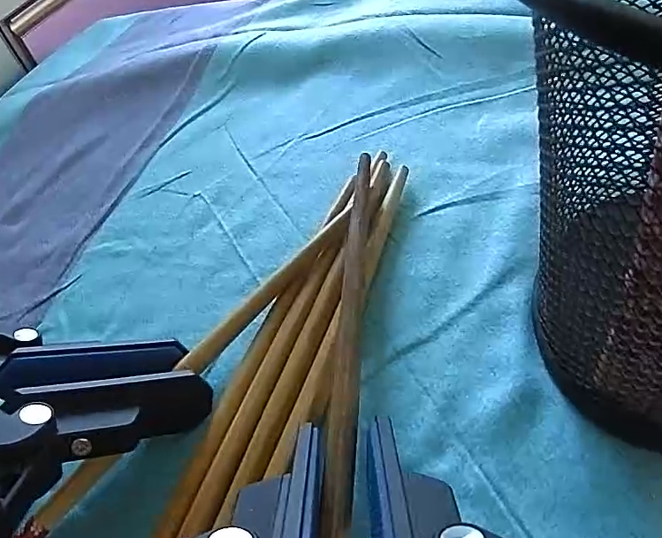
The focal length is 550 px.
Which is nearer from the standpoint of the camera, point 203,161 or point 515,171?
point 515,171

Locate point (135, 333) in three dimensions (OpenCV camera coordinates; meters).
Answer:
(-0.067, 0.022, 0.178)

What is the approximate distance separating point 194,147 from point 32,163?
13.0cm

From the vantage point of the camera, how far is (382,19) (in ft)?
0.840

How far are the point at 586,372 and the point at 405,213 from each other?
8.4cm

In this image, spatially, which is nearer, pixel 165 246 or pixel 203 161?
pixel 165 246

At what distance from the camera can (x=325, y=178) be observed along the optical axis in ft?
0.659

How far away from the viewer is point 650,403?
3.95 inches

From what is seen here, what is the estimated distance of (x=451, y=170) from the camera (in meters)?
0.185

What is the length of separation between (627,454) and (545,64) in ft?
0.290

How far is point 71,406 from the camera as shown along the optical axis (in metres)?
0.121

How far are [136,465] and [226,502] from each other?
0.123ft

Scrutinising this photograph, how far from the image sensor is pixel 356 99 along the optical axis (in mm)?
228

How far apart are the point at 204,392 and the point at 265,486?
0.048 metres

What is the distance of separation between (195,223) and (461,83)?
0.123m

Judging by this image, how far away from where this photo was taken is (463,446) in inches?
4.85

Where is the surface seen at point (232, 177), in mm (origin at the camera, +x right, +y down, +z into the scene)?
(-40, -38, 219)

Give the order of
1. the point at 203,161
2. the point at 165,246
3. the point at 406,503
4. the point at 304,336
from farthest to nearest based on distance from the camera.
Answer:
the point at 203,161 → the point at 165,246 → the point at 304,336 → the point at 406,503

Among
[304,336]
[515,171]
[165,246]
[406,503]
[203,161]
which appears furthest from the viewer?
[203,161]

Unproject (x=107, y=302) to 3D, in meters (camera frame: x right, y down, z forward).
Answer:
(-0.084, 0.012, 0.193)

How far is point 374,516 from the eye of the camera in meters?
0.091

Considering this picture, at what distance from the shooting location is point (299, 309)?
0.158m

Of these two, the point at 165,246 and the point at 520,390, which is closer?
the point at 520,390
